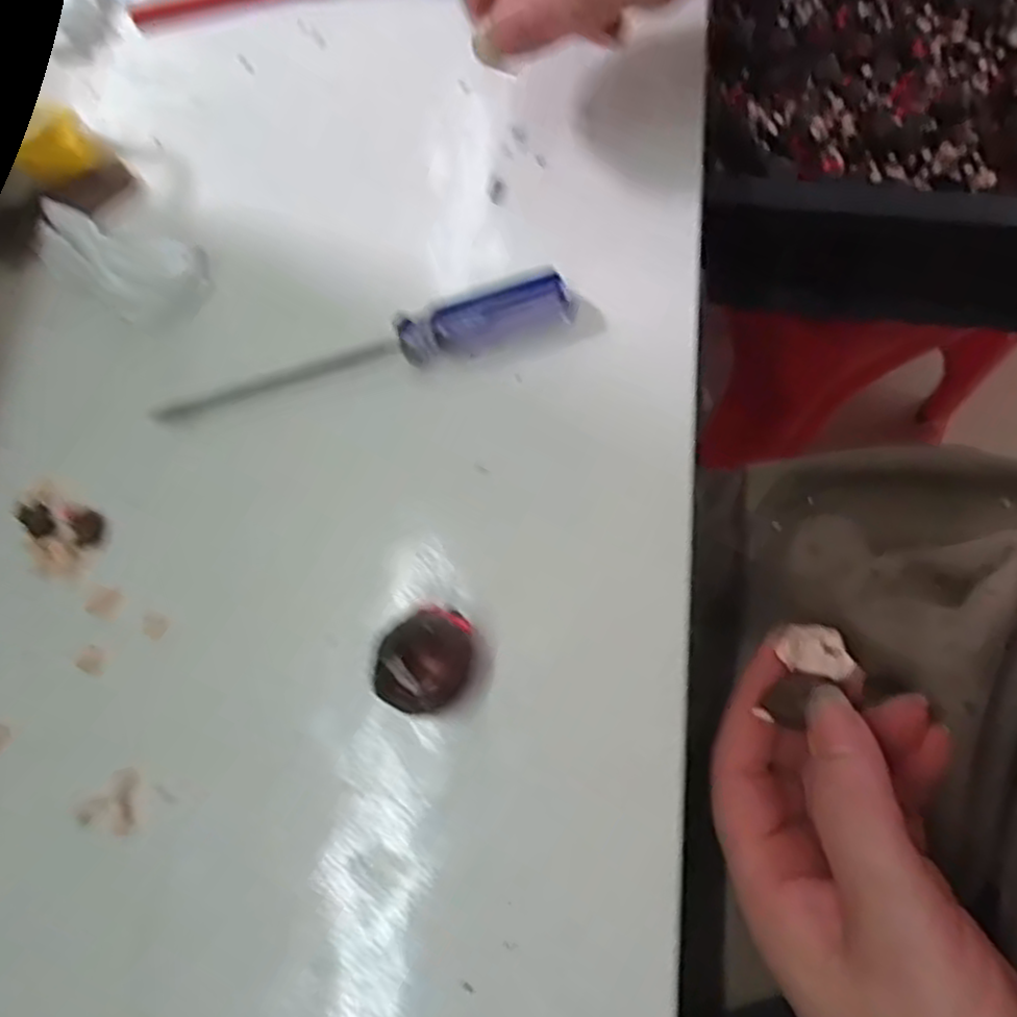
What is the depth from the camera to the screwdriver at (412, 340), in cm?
22.5
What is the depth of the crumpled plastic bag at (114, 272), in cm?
23.9
